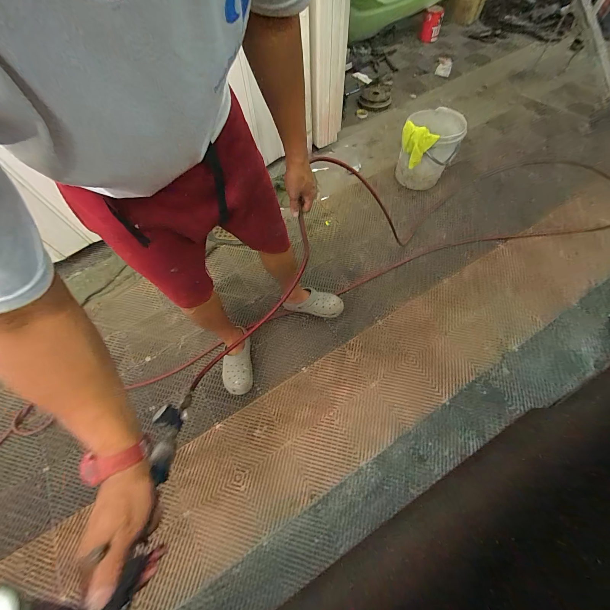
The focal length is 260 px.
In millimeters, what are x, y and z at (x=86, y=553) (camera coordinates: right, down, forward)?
(-240, 274, 287)

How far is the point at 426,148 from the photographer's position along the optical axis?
4.168 ft

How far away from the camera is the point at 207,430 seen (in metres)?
1.003

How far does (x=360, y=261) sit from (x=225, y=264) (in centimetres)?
69.8

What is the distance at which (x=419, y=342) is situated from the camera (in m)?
1.144

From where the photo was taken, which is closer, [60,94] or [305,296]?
[60,94]

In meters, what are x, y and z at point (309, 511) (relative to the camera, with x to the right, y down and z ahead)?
(0.016, 0.701, 0.888)

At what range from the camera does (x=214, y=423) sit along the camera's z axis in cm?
101.6

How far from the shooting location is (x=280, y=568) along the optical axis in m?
0.820

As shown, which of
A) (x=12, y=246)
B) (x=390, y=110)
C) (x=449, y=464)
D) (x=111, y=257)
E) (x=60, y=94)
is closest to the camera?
(x=60, y=94)

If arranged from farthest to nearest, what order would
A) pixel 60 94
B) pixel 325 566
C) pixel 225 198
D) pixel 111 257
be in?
pixel 111 257, pixel 325 566, pixel 225 198, pixel 60 94

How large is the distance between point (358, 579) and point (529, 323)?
1.177 metres

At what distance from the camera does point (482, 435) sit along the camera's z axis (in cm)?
95.6

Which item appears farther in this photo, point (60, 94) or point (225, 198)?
point (225, 198)

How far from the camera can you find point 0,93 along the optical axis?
0.547ft

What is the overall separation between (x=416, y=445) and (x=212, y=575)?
788 mm

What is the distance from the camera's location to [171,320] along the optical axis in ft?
4.052

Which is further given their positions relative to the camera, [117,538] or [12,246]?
[117,538]

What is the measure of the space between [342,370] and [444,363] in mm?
428

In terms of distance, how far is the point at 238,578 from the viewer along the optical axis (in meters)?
0.823

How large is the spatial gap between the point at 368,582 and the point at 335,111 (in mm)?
2124

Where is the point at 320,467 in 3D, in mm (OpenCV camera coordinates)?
(55, 587, 945)

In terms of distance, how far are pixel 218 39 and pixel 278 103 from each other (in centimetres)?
25.1
